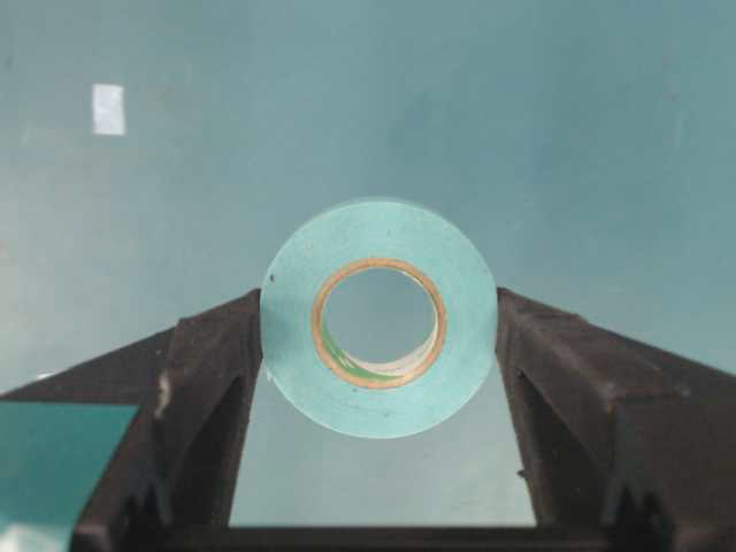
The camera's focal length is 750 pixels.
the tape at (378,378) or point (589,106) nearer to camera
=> The tape at (378,378).
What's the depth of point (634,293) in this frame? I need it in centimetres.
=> Somewhere near 30.2 centimeters.
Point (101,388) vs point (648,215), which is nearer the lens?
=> The nearer one is point (101,388).
